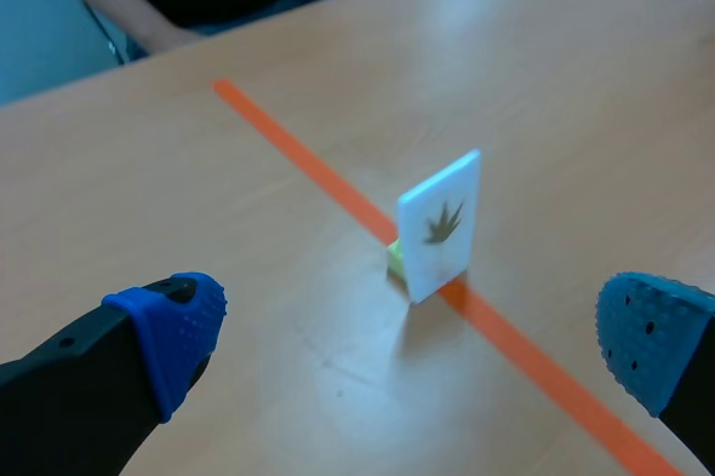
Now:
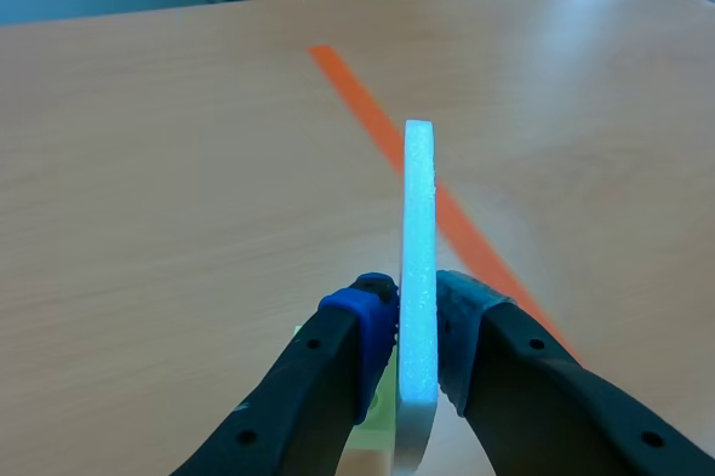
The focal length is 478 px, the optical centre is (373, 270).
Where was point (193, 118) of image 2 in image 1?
[139, 154]
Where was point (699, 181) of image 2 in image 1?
[497, 119]
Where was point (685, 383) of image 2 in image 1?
[483, 242]
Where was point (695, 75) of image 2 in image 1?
[498, 44]
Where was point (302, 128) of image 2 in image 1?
[219, 144]
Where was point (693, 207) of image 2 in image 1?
[492, 138]
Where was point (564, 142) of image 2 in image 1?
[404, 113]
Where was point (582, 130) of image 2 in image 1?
[416, 102]
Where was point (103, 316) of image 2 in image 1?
[119, 287]
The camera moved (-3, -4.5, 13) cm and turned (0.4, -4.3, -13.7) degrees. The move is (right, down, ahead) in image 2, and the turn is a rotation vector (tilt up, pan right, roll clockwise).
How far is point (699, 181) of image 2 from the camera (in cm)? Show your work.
In image 1: (497, 119)
Lens distortion: small
Corrected for the turn = (497, 119) rotated by (-0.4, 4.3, 13.7) degrees = (568, 158)
Parallax in x = 568 − 699 = -131 px
Pixels from centre = 568 − 373 = 195 px
Depth = (focal length × move right − pixels from centre × move ahead) ÷ parallax = (478 × (-3) − 195 × 13) ÷ (-131) = (-1434 − 2535) ÷ (-131) = -3969 ÷ (-131) = 30.3 cm
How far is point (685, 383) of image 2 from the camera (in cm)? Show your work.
In image 1: (483, 242)
Lens distortion: small
Corrected for the turn = (483, 242) rotated by (-0.4, 4.3, 13.7) degrees = (524, 276)
Parallax in x = 524 − 685 = -161 px
Pixels from centre = 524 − 373 = 151 px
Depth = (focal length × move right − pixels from centre × move ahead) ÷ parallax = (478 × (-3) − 151 × 13) ÷ (-161) = (-1434 − 1963) ÷ (-161) = -3397 ÷ (-161) = 21.1 cm
